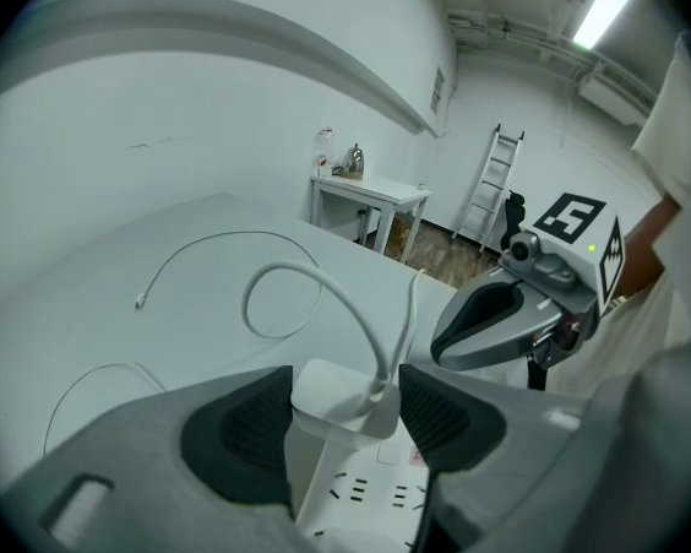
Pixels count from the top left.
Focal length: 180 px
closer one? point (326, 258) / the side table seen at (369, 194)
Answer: point (326, 258)
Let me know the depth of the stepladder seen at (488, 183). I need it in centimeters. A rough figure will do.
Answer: 218 cm
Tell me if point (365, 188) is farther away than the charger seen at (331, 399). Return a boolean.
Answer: true
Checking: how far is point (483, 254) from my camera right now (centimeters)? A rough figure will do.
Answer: 252 cm
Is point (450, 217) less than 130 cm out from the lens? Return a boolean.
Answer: false
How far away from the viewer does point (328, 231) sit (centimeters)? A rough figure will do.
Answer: 150 cm
